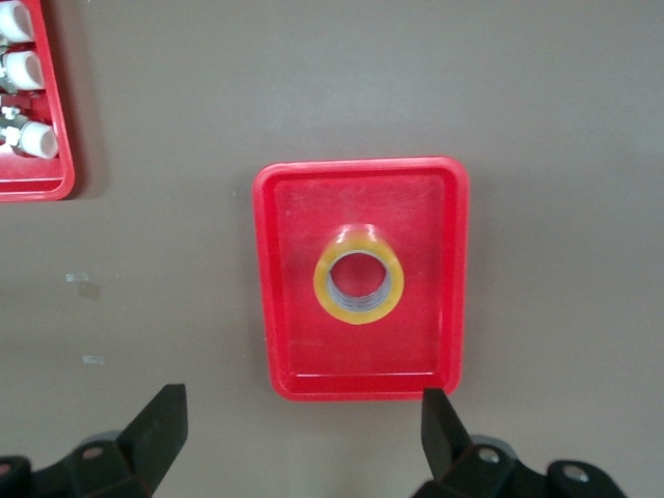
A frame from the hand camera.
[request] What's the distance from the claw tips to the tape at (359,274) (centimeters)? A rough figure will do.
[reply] 39 centimeters
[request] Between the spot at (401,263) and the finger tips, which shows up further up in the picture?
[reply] the spot at (401,263)
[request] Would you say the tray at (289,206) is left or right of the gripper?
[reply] left
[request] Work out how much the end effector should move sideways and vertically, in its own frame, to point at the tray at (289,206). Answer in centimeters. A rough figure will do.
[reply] 4 centimeters left and 7 centimeters up
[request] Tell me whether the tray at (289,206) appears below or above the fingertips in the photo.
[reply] above
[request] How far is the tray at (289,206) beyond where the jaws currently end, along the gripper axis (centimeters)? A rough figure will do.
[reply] 37 centimeters
